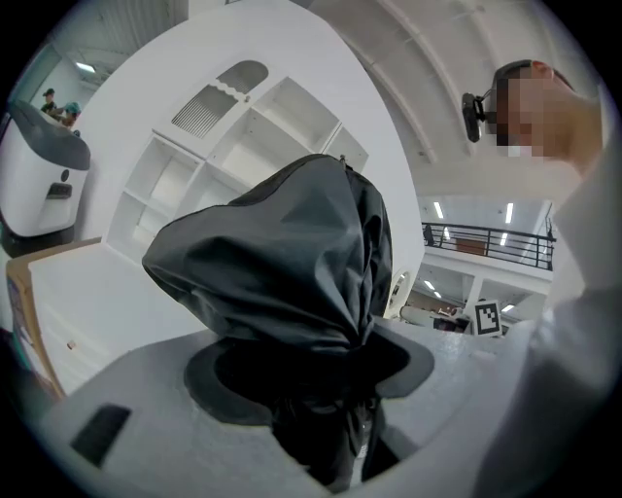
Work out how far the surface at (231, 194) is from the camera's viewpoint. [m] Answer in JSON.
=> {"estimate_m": 0.73}
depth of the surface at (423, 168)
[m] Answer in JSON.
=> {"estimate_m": 4.20}
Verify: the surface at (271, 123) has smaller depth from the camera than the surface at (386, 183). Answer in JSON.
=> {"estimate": true}
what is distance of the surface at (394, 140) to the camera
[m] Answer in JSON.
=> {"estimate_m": 1.32}
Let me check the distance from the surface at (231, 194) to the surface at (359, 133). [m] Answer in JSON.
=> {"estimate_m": 1.16}
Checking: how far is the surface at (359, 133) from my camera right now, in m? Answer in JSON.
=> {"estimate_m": 1.06}
